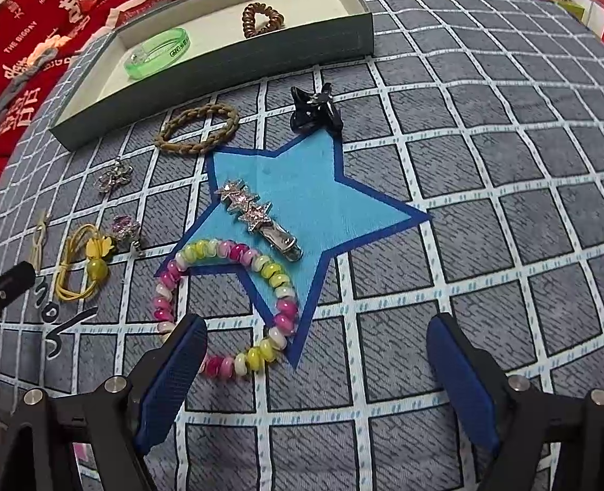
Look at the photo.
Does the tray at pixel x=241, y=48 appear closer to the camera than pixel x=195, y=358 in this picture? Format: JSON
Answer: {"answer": false}
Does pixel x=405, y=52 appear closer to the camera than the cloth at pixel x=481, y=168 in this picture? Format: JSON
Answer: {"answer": false}
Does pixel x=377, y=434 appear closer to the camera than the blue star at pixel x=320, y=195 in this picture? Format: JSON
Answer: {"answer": true}
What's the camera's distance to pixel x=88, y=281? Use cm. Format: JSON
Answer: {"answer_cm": 16.4}
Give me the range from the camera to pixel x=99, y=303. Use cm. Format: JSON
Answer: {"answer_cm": 15.6}
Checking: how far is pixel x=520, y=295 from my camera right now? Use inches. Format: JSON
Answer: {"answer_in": 4.4}
